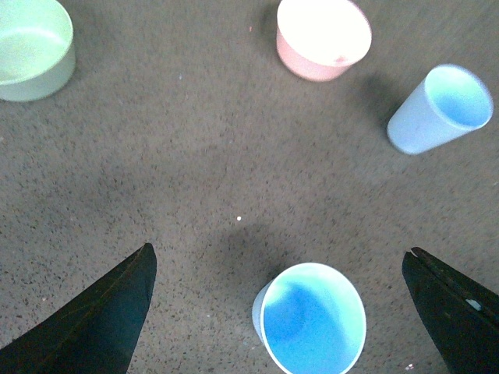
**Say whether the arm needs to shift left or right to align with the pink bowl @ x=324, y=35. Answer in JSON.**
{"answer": "right"}

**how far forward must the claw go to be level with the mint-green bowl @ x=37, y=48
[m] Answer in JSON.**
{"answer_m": 0.287}

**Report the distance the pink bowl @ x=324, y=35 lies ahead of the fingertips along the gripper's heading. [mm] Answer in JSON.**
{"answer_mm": 386}

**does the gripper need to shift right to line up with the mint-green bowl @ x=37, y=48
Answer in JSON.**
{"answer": false}

